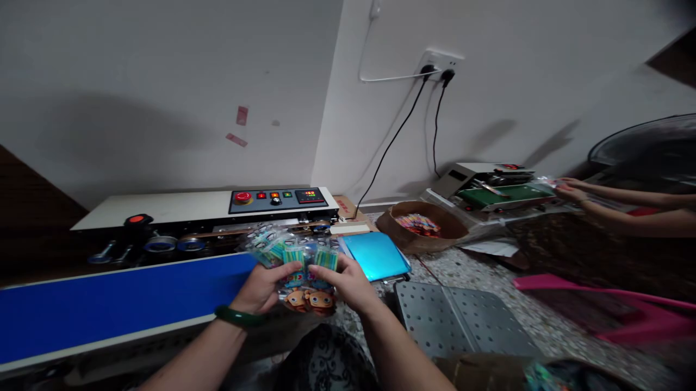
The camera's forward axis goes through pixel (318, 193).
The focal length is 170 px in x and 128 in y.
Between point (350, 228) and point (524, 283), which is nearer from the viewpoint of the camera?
point (350, 228)

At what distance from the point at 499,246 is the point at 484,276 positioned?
0.848ft

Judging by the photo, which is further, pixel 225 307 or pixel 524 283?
pixel 524 283

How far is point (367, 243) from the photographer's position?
482 millimetres

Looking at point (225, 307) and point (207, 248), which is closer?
point (225, 307)

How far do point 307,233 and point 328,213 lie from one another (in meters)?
0.098

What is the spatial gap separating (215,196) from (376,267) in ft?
1.548

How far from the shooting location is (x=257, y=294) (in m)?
0.238

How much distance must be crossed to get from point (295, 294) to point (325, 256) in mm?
91

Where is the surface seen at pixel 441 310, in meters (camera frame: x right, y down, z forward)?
(0.455, 0.575, 0.636)

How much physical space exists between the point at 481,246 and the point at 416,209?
469 millimetres

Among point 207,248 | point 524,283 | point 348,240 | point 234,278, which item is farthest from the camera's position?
point 524,283

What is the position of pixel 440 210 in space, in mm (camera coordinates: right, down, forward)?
(752, 138, 1063)

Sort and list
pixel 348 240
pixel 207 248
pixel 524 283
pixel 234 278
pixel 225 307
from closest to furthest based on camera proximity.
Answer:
1. pixel 225 307
2. pixel 234 278
3. pixel 207 248
4. pixel 348 240
5. pixel 524 283

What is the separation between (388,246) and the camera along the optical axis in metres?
0.487

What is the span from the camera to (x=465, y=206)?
99.9 centimetres

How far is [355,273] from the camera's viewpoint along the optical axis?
260mm

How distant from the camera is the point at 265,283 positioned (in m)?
0.245

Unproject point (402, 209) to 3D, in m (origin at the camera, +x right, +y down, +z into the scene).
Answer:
(0.550, 0.131, 1.134)

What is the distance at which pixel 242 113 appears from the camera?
0.379 metres

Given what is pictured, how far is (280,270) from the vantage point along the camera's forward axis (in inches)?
10.00

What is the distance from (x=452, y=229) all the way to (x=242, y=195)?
1126mm

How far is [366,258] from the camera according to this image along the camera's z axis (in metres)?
0.436
